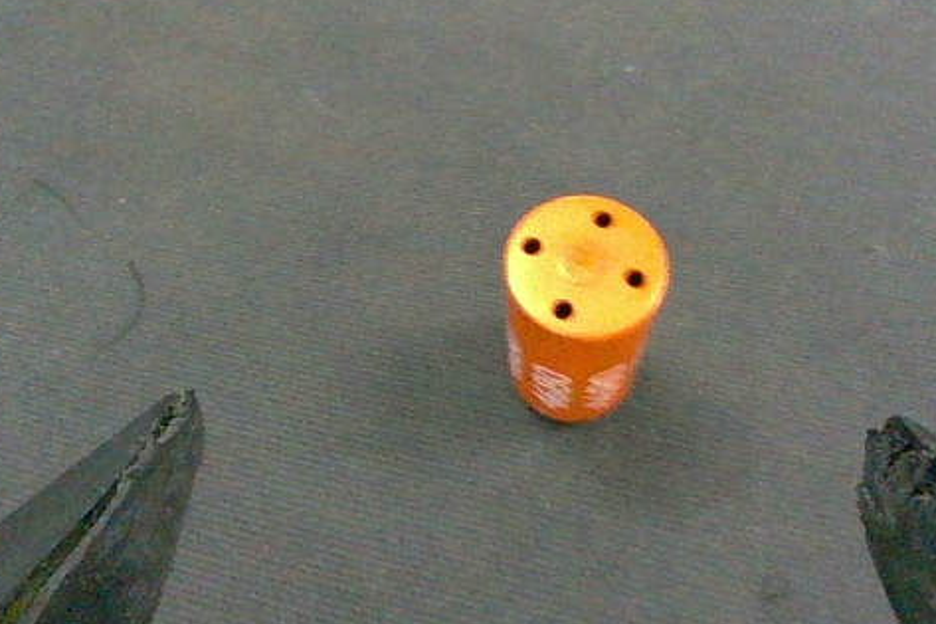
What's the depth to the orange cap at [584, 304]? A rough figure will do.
That's 21cm.
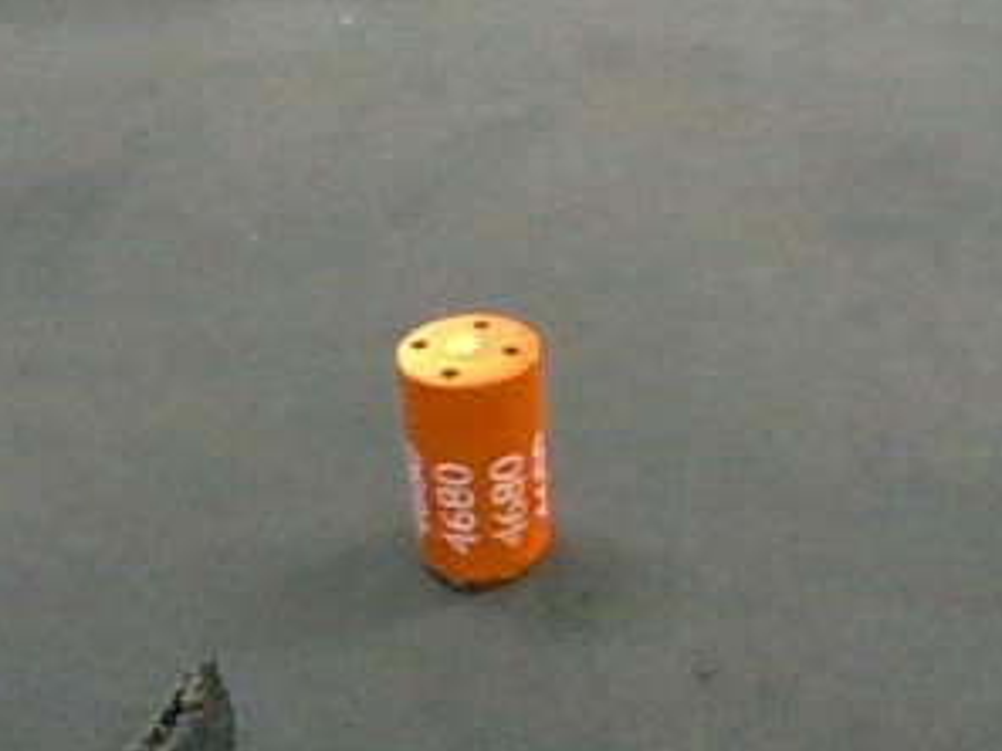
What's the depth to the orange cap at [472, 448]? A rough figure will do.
That's 41cm.
